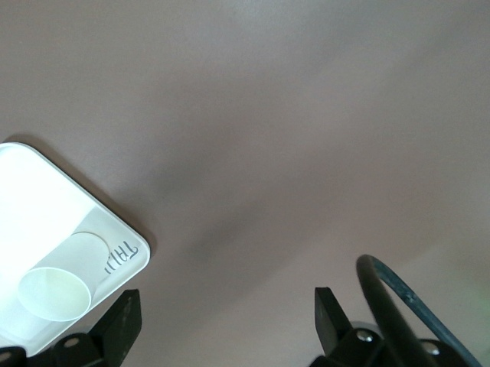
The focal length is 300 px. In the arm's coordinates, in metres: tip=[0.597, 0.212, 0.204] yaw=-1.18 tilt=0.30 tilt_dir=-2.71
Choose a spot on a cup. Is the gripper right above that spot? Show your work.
Cup: at (57, 290)
Where the gripper would land: (233, 164)
Error right in the picture ≈ -0.214 m
Error up in the picture ≈ -0.137 m
Picture right, in the arm's axes = (cos(yaw), sin(yaw)) = (cos(-1.18), sin(-1.18)) = (0.381, -0.925)
Picture up, in the arm's axes = (-sin(yaw), cos(yaw)) = (0.925, 0.381)
Move = error right × picture right + error up × picture up = -0.214 × (0.381, -0.925) + (-0.137) × (0.925, 0.381) = (-0.208, 0.146) m
Target = tip + move = (0.597, 0.212) + (-0.208, 0.146) = (0.389, 0.358) m
Distance to move = √((-0.208)² + 0.146²) = 0.254 m
Lined up (within 0.02 m)? 0.254 ≥ 0.02, so no
